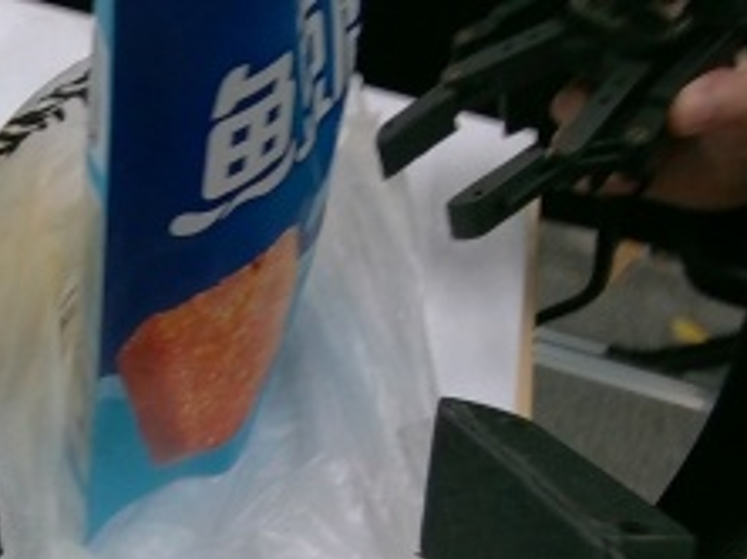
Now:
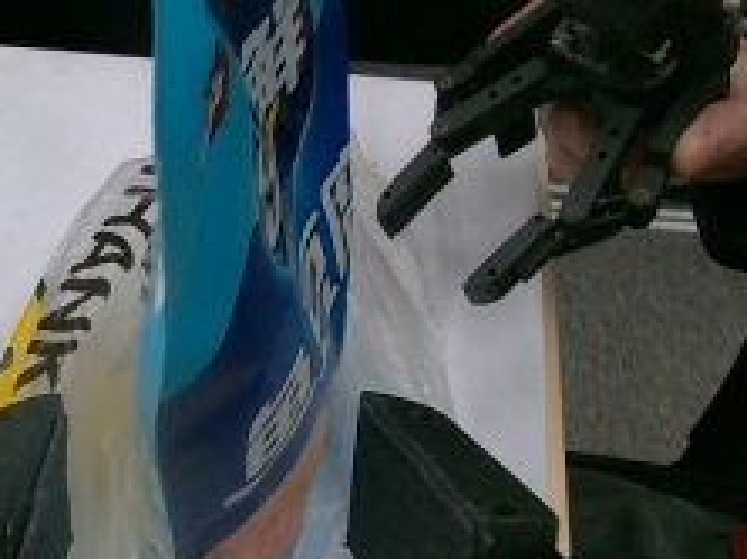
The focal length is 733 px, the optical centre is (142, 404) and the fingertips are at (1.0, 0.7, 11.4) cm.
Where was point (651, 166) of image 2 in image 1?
[651, 107]
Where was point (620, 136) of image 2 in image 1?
[624, 86]
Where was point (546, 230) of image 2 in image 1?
[538, 161]
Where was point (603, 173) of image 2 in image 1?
[603, 116]
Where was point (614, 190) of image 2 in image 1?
[610, 134]
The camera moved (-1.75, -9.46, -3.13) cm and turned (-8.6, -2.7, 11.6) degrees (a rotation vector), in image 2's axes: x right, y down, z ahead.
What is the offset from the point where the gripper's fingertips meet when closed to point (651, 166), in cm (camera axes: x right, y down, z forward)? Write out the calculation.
In image 1: (651, 107)
Lens distortion: small
Corrected for the turn = (651, 107) rotated by (8.6, 2.7, -11.6) degrees = (662, -160)
Parallax in y = -160 - 166 = -326 px
Pixels from centre = -160 - 404 = -564 px
Depth = (focal length · move down - pixels from centre · move ahead) / parallax = (733 · (-9.46) - (-564) · (-3.13)) / (-326) = (-6934.18 - 1765.32) / (-326) = -8699.5 / (-326) = 26.7 cm
Right of the camera ≈ 18.8 cm
Down from the camera ≈ -8.8 cm
From the fingertips = (right, down, depth) - fingertips = (18.8, -8.8, 26.7) - (1.0, 0.7, 11.4) = (17.8, -9.5, 15.3) cm
Between the fingers? no
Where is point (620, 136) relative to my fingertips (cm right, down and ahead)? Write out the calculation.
In image 1: (624, 86)
Lens distortion: small
Corrected for the turn = (624, 86) rotated by (8.6, 2.7, -11.6) degrees = (628, -178)
Parallax in y = -178 - 136 = -314 px
Pixels from centre = -178 - 404 = -582 px
Depth = (focal length · move down - pixels from centre · move ahead) / parallax = (733 · (-9.46) - (-582) · (-3.13)) / (-314) = (-6934.18 - 1821.66) / (-314) = -8755.84 / (-314) = 27.9 cm
Right of the camera ≈ 18.4 cm
Down from the camera ≈ -10.3 cm
From the fingertips = (right, down, depth) - fingertips = (18.4, -10.3, 27.9) - (1.0, 0.7, 11.4) = (17.4, -11.0, 16.5) cm
Between the fingers? no
